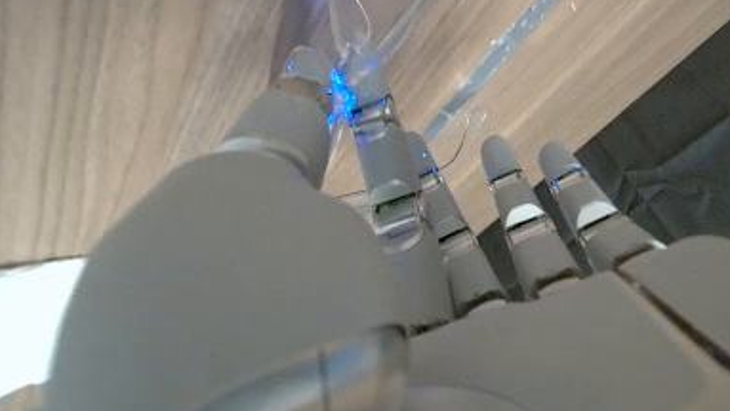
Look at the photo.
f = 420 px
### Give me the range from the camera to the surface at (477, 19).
Looks like 22.3 cm.

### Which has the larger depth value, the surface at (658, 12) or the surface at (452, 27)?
That would be the surface at (658, 12).

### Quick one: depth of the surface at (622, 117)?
Depth: 43.0 cm.

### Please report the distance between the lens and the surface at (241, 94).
It's about 20.2 cm away.

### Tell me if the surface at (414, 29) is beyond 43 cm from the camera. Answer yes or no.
no

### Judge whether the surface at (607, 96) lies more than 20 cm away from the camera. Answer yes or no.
yes

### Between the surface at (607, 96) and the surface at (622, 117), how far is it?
My estimate is 7.0 cm.

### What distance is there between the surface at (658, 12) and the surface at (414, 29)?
approx 22.2 cm

